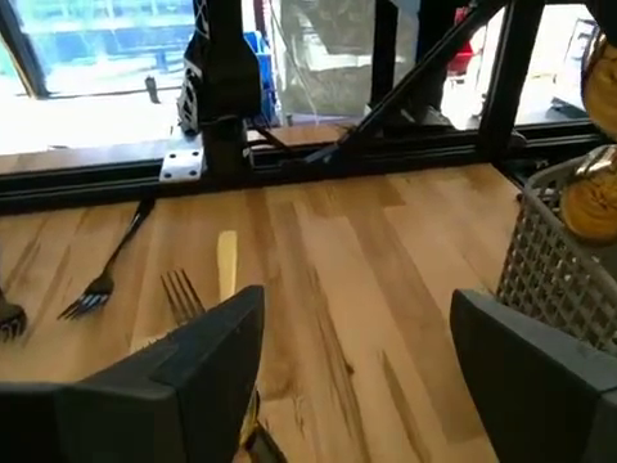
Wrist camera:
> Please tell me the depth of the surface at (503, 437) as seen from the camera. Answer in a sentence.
The surface at (503, 437) lies at roughly 8.0 centimetres from the camera.
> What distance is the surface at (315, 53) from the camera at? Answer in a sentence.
From the lens, the surface at (315, 53) is about 225.3 centimetres away.
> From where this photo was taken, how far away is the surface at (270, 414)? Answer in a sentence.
Along the camera's viewing axis, the surface at (270, 414) is 29.8 centimetres out.
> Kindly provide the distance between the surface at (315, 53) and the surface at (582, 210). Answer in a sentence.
distance from the surface at (315, 53) to the surface at (582, 210) is roughly 225.2 centimetres
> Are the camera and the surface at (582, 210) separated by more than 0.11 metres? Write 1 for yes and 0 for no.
1
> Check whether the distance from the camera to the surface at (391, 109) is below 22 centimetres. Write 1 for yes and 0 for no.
0
